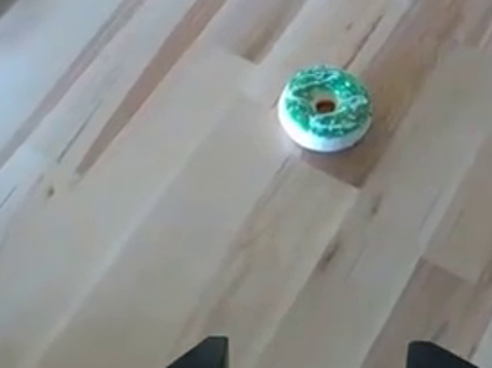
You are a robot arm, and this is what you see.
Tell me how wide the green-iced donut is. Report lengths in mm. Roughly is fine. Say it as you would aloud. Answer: Fifty millimetres.
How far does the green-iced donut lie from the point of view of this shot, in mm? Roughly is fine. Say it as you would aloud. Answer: Three hundred fifteen millimetres.
